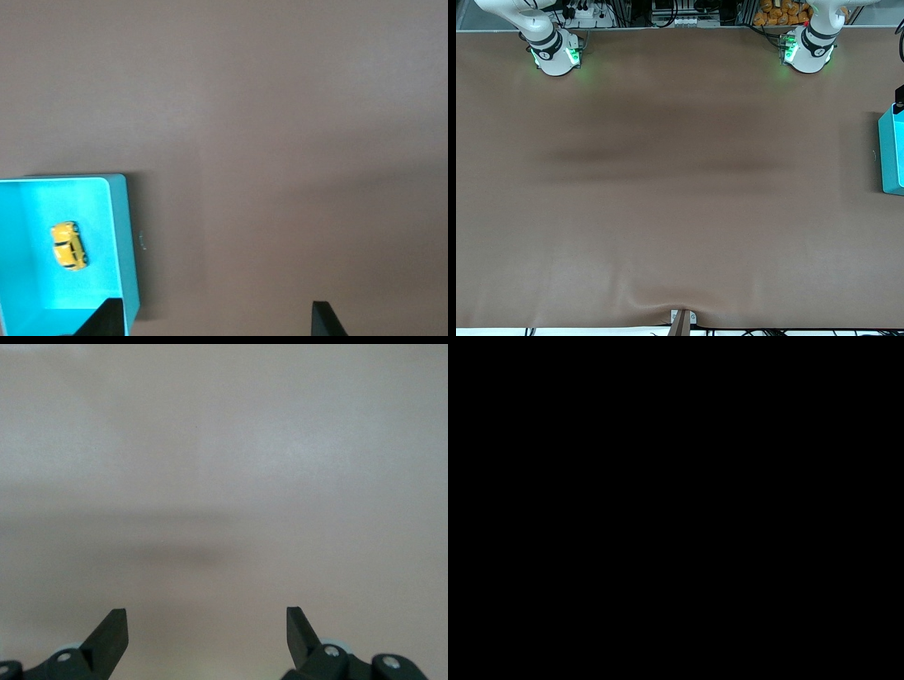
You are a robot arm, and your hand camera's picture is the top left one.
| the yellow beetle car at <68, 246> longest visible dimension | 10.2 centimetres |
